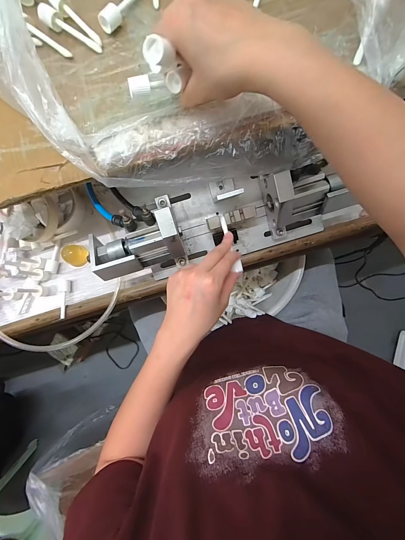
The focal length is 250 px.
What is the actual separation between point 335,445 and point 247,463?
70mm

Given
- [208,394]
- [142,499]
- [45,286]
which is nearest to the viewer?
[142,499]

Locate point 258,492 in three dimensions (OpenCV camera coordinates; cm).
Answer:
(4.0, 16.0, 17.6)

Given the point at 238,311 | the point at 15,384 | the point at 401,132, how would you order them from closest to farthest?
the point at 401,132 → the point at 238,311 → the point at 15,384

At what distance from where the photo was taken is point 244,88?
0.204 metres

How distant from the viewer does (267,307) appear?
60.2cm

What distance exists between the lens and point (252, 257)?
40.6 cm

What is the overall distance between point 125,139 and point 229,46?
132 millimetres

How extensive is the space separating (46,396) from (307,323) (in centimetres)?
118.3

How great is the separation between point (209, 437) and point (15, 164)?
364mm

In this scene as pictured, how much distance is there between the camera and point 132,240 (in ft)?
1.076

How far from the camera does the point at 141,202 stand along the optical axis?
1.234 feet

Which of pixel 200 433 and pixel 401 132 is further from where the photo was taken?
pixel 200 433

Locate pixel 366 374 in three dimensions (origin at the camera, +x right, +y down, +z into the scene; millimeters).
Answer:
(146, 94, 222)

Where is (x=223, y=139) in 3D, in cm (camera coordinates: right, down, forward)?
(2.3, -13.8, 26.5)

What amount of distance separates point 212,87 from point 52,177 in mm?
201

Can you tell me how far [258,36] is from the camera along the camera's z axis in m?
0.183

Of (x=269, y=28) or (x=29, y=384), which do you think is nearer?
(x=269, y=28)

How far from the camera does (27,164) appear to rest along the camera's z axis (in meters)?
0.290

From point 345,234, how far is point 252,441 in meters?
0.340

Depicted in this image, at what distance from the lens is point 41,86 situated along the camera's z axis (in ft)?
0.850

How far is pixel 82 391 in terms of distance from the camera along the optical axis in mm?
1123

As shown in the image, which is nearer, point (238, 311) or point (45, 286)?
point (45, 286)
